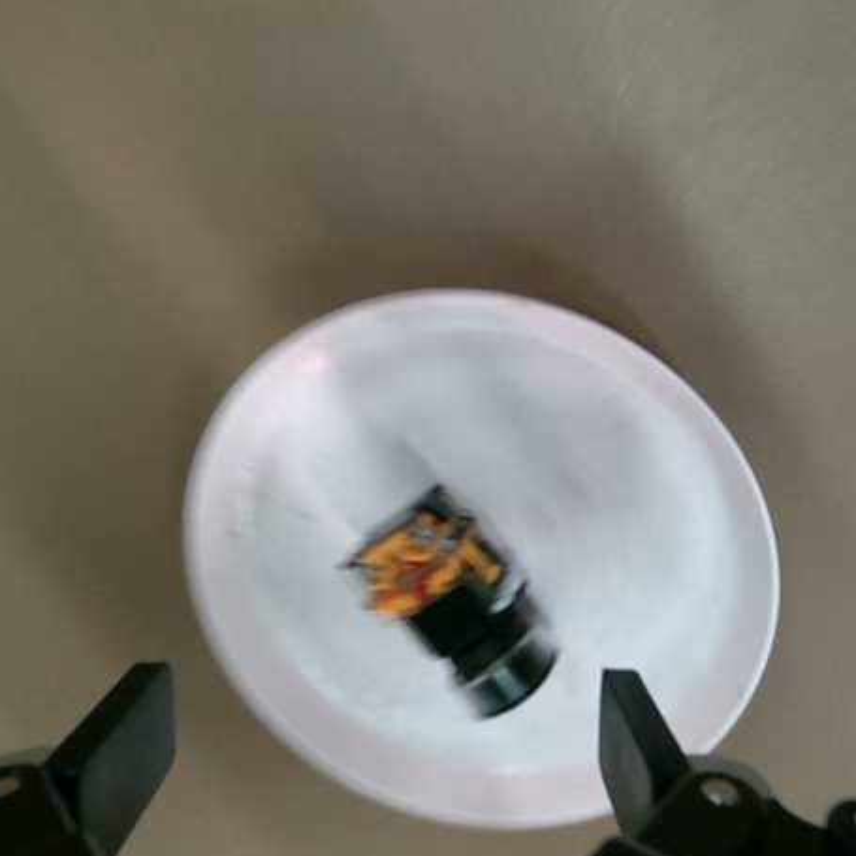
Are my finger tips less than 20 cm off from the plate at x=597, y=469? (Y/N)
Y

